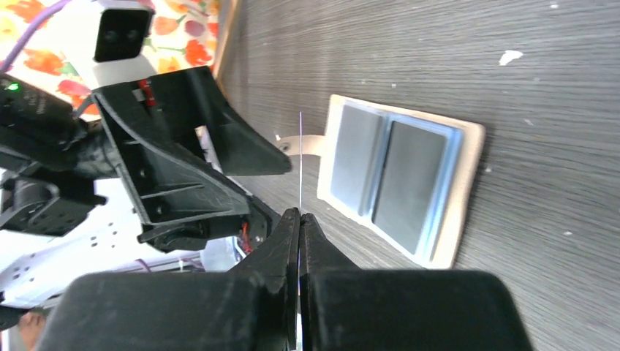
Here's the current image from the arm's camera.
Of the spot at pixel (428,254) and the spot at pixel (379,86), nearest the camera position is the spot at pixel (428,254).
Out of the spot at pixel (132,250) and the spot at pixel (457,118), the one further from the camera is the spot at pixel (132,250).
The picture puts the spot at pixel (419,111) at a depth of 22.0 cm.
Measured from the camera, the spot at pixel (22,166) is 25.5 cm away.
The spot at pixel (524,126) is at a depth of 16.6 cm.
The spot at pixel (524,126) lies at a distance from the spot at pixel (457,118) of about 3.9 cm.
